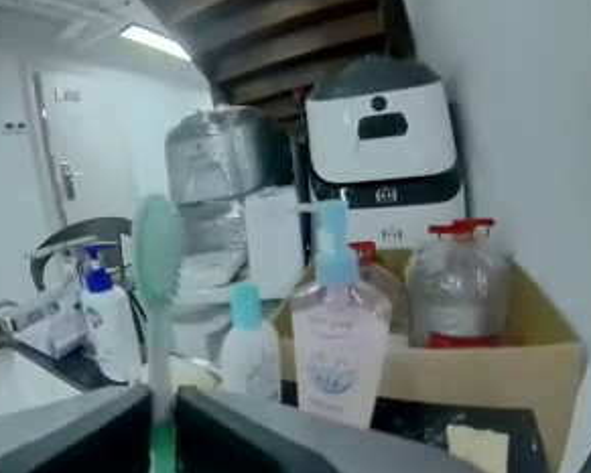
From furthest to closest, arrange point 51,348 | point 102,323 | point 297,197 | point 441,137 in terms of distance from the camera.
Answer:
point 441,137, point 297,197, point 51,348, point 102,323

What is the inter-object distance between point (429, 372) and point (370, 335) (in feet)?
1.119

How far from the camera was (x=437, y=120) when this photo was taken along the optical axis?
1037 mm

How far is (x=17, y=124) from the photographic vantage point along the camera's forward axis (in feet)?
5.171

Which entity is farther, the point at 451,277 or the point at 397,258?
the point at 397,258

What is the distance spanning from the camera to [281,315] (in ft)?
2.211

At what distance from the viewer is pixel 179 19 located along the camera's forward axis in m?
1.516

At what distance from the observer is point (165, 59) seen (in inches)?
131.01

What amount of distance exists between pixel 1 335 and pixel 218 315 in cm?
75.2

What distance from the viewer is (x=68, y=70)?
200.0 cm

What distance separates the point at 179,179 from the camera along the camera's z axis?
1.372 meters

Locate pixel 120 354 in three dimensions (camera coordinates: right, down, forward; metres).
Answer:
(-0.185, 0.137, 0.290)

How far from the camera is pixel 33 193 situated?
1.730m

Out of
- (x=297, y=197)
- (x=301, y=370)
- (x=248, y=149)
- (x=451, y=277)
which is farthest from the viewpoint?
(x=248, y=149)

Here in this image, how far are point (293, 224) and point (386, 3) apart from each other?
5.141 ft

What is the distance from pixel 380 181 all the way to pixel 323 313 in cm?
95.5

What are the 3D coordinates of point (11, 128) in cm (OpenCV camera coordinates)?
(-203.1, -85.1, 152.7)

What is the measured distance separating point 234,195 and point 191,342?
64.9cm

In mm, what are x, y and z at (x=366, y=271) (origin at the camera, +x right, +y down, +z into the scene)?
(197, 93, 891)

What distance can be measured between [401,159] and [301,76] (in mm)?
1406

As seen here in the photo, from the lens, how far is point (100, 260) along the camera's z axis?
28.9 cm

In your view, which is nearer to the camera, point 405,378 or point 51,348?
point 51,348
